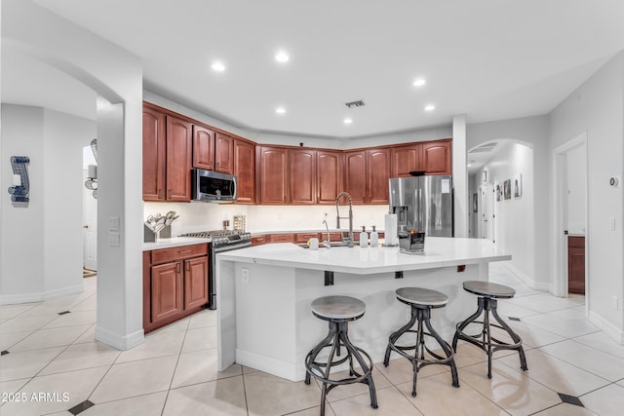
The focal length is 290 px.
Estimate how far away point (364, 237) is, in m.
2.633
